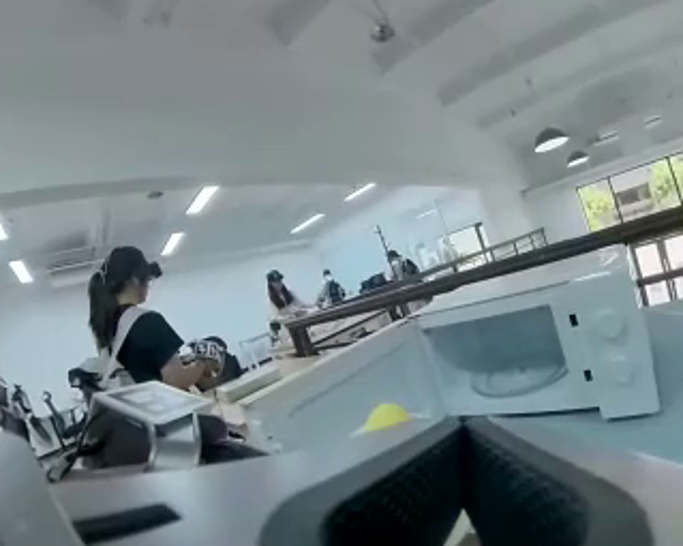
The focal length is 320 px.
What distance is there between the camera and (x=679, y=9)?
1843 millimetres

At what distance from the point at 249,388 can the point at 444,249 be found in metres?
4.16

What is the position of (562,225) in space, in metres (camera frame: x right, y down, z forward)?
(3.846, -0.855, 4.798)

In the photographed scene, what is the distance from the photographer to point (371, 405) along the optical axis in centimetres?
55.7

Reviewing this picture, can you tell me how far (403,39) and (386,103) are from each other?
88.9cm

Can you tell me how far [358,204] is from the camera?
5829mm

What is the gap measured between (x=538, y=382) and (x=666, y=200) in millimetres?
6080

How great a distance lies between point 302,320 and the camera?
2433 mm

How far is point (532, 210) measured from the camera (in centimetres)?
518.6

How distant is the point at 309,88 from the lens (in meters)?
3.34

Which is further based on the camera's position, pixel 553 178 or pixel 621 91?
pixel 553 178

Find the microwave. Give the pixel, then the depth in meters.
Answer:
(523, 341), 0.550 meters

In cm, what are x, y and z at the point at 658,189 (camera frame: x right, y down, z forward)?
(529.8, -149.2, 366.5)

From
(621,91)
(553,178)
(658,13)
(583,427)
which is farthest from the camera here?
(553,178)

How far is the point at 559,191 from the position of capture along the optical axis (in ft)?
16.07

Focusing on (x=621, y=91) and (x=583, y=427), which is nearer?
(x=583, y=427)

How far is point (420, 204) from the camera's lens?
5.43 m

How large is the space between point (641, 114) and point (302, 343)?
6429 mm
